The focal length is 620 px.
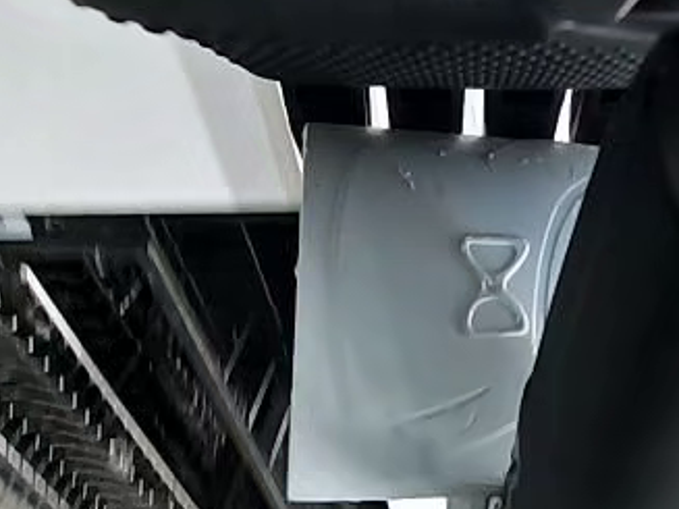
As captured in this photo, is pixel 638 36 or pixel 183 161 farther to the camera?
pixel 183 161

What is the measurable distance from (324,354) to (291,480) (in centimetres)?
2.5

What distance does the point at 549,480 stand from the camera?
0.211 feet

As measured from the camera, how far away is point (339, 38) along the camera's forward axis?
6.0 cm

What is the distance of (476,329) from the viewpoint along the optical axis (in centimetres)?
10.5

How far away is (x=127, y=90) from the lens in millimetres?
327

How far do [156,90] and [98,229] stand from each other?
11.8 centimetres

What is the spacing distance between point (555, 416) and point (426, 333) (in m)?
0.046

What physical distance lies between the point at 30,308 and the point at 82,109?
0.191m

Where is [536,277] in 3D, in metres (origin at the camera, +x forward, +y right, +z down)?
(0.101, 0.033, 0.004)

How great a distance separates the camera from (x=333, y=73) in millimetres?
80

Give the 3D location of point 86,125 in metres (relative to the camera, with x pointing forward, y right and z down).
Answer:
(0.348, -0.122, -0.064)

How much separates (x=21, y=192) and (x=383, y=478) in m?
0.339

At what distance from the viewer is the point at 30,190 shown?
0.389 meters

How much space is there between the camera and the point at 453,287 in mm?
105

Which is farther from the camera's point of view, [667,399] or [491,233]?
[491,233]

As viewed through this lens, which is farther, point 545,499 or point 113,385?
point 113,385

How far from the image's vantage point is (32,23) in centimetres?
31.4

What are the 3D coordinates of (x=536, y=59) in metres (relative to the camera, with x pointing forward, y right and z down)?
(0.067, 0.022, -0.022)

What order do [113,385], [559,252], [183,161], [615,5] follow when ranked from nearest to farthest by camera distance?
[615,5], [559,252], [183,161], [113,385]

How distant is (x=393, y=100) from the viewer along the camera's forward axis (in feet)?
0.341

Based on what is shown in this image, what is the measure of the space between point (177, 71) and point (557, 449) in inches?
11.36

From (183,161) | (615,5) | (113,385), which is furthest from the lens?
(113,385)
